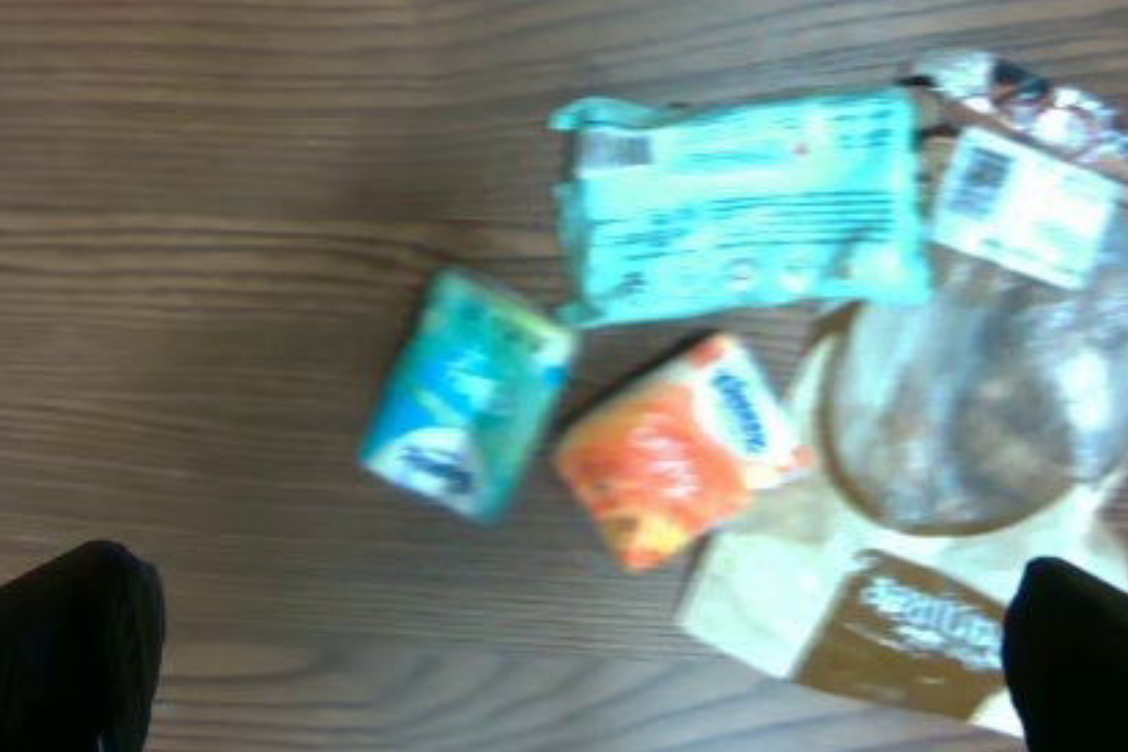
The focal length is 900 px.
Is the barcode label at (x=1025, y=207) narrow enough for a 10 centimetres grip? Answer: Yes.
Which horizontal direction should the barcode label be moved so that it is in the centre of the image, not off to one side? Answer: Left.
